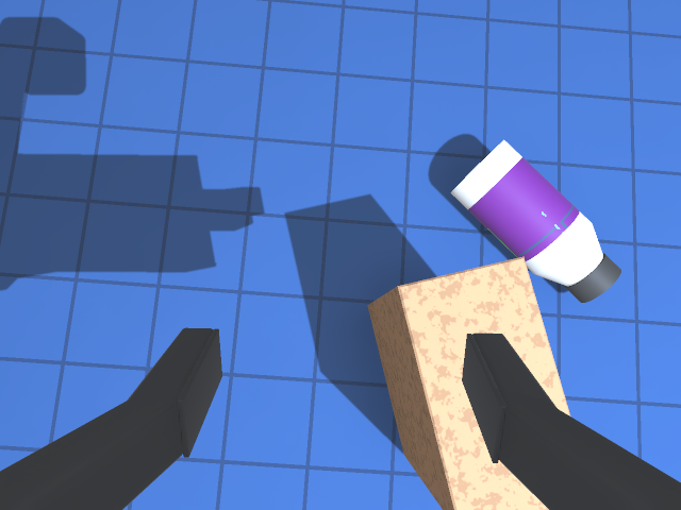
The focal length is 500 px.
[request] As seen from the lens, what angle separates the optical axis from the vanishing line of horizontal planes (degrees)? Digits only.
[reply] 81
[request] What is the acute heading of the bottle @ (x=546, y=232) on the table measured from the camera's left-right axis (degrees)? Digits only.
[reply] 46
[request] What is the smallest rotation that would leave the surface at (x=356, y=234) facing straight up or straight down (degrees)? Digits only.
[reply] 0
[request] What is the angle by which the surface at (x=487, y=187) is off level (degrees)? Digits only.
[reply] 36
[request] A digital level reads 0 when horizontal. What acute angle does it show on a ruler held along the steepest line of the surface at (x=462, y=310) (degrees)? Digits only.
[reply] 0
